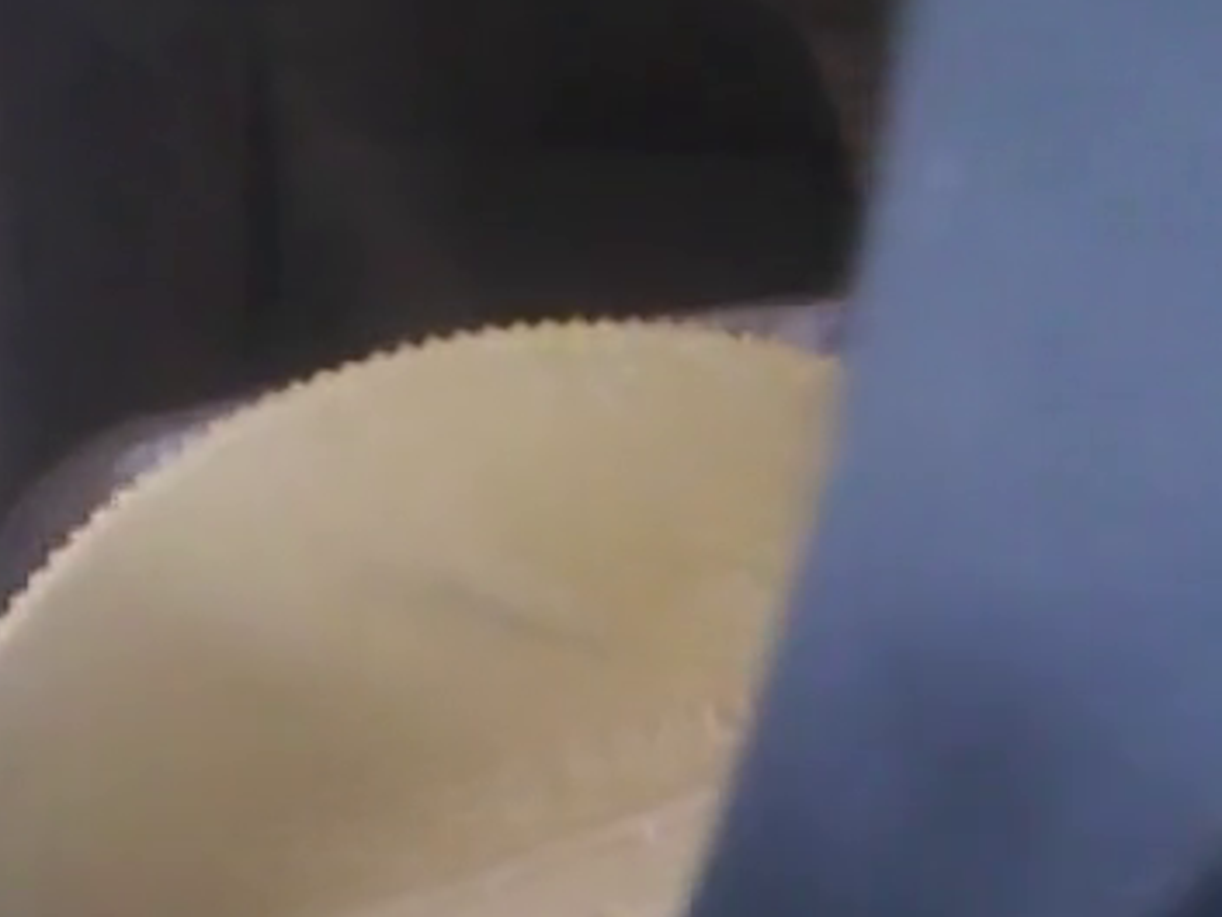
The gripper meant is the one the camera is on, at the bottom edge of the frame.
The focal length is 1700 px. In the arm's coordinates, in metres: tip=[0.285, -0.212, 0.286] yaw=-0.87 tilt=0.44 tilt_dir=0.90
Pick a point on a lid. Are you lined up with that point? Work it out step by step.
Lid: pixel (348, 741)
Spot straight below the gripper: (608, 906)
Gap right in the picture: about -0.013 m
Gap up in the picture: about 0.014 m
Picture right, in the arm's axes = (cos(yaw), sin(yaw)) = (cos(-0.87), sin(-0.87)) = (0.645, -0.764)
Picture up, in the arm's axes = (-sin(yaw), cos(yaw)) = (0.764, 0.645)
Move = gap right * picture right + gap up * picture up = -0.013 * (0.645, -0.764) + 0.014 * (0.764, 0.645) = (0.002, 0.019) m
Target = tip + move = (0.285, -0.212) + (0.002, 0.019) = (0.287, -0.193) m
Length of the move = sqrt(0.002^2 + 0.019^2) = 0.019 m
Lined up (within 0.02 m)? 0.019 < 0.02, so yes
